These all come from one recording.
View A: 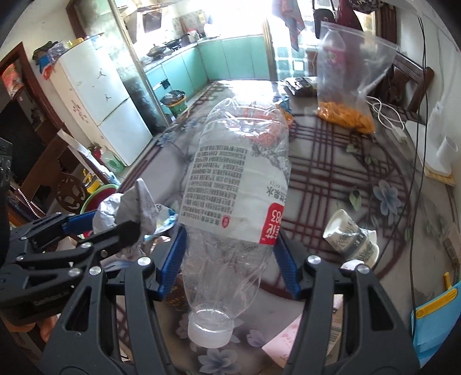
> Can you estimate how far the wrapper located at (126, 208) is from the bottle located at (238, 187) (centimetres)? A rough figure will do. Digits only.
9
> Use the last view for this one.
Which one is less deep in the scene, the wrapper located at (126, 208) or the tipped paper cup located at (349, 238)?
wrapper
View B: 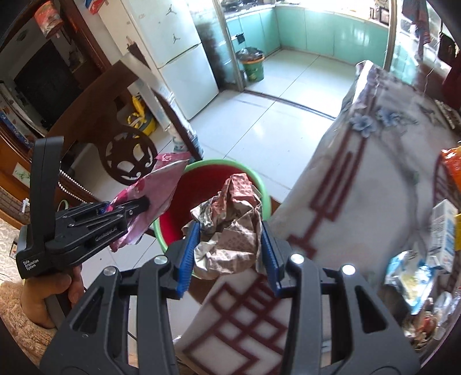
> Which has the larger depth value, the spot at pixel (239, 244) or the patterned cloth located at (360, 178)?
patterned cloth located at (360, 178)
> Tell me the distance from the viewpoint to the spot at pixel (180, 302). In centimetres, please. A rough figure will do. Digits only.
82
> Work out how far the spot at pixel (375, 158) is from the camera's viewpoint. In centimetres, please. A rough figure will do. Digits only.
22
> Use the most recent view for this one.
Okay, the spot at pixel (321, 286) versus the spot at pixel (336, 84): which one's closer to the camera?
spot at pixel (321, 286)
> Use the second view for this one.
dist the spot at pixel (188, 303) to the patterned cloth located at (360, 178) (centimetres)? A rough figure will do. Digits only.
101
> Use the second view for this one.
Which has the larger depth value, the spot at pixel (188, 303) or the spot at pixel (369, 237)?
spot at pixel (188, 303)
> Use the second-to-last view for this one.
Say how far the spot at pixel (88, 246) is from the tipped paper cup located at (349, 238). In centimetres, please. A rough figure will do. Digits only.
27
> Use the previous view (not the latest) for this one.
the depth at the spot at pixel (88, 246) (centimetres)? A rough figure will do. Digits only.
8
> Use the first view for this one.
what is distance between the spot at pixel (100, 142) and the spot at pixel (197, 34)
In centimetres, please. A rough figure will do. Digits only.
237
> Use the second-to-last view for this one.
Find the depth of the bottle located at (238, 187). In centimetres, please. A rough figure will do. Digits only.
9
